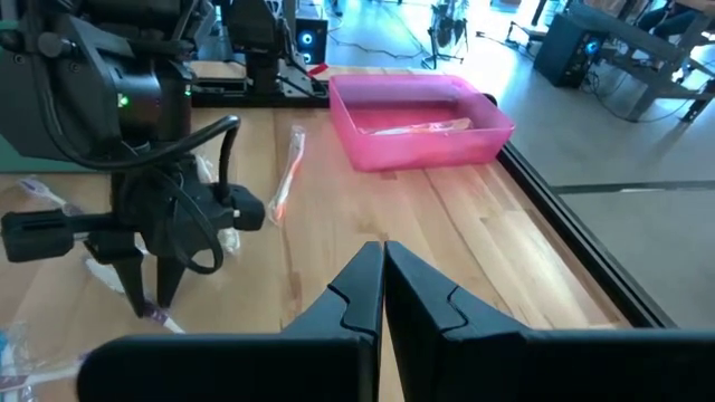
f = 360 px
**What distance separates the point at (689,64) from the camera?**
110.5 in

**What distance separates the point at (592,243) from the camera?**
17.5 in

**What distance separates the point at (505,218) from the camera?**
19.0 in

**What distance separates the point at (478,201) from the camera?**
19.7 in

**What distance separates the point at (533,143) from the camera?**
94.8 in

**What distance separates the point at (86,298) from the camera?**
12.9 in

